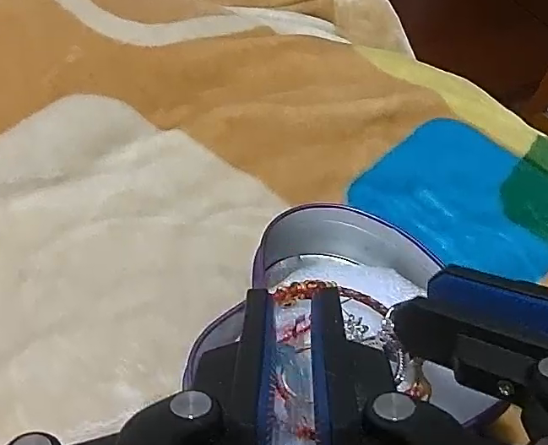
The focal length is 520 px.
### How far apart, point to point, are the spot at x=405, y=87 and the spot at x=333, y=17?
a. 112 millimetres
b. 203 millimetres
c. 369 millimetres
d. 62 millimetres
b.

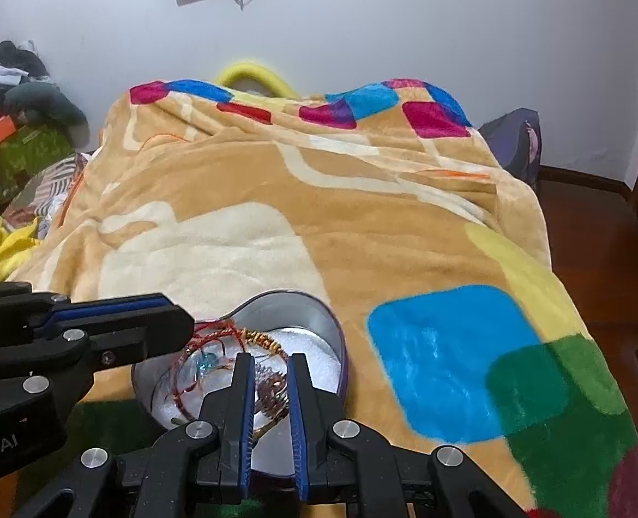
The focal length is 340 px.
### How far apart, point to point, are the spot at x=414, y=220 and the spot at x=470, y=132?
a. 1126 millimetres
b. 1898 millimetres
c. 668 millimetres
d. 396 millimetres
d.

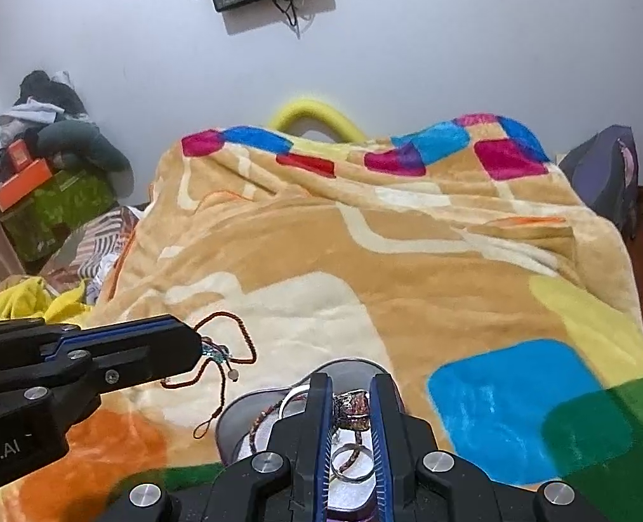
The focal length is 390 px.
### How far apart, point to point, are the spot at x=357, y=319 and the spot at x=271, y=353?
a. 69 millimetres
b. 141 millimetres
a.

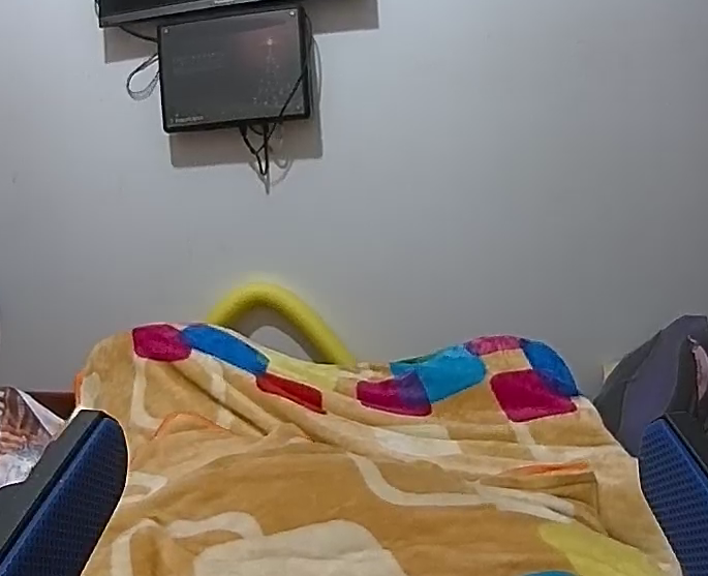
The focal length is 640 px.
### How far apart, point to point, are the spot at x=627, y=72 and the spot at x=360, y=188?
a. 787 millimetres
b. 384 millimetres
a.

